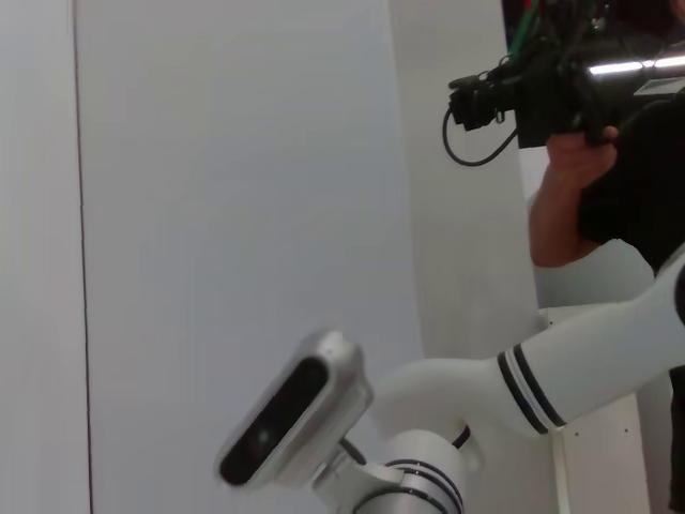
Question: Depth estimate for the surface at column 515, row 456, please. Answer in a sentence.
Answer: It's 5.4 ft away.

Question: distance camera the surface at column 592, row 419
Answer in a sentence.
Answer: I'd estimate 5.3 ft.

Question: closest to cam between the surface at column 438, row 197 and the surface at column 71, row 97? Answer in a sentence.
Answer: The surface at column 71, row 97 is closest.

